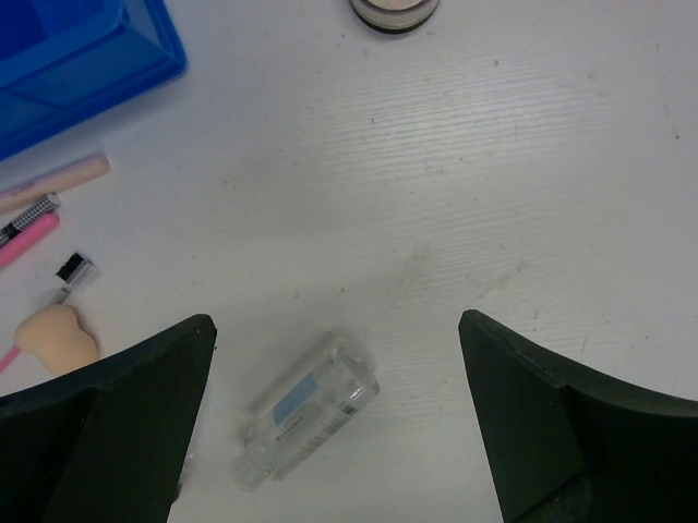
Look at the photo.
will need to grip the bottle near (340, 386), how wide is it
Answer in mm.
40
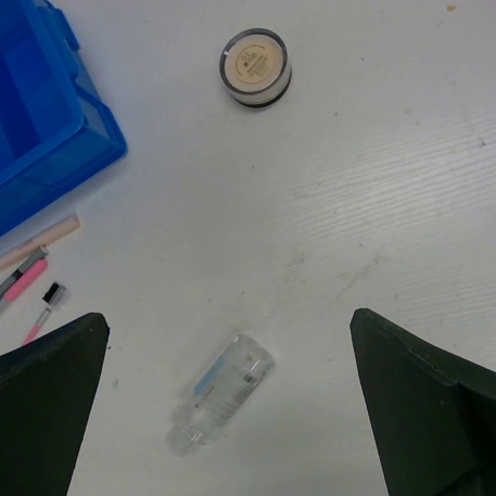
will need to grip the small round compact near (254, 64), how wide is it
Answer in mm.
60
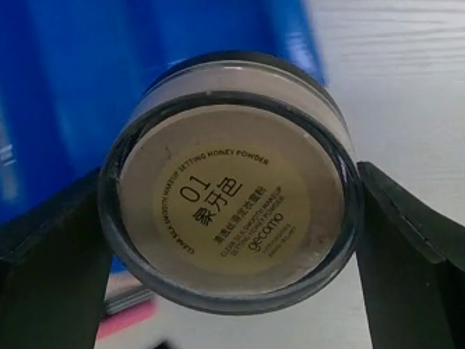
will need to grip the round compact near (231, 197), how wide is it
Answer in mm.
59
